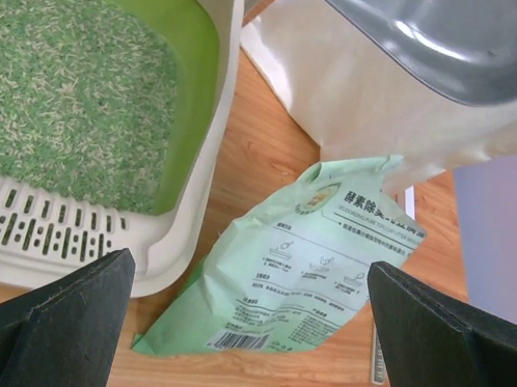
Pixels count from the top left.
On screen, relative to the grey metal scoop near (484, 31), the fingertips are lower.
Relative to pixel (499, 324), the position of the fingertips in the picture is higher.
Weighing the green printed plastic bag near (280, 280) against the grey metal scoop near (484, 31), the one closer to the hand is the grey metal scoop.
